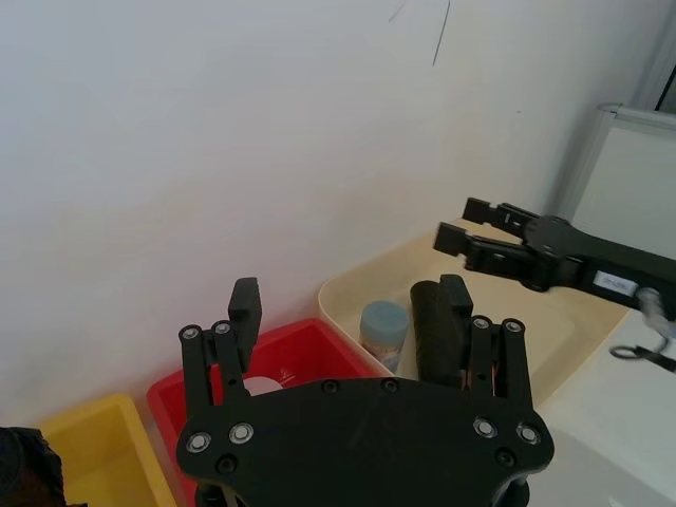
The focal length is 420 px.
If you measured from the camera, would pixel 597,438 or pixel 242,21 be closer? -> pixel 242,21
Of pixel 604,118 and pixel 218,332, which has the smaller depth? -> pixel 218,332
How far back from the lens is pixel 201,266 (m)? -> 0.370 meters
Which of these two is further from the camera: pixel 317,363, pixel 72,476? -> pixel 317,363
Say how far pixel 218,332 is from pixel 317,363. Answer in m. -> 0.323 meters
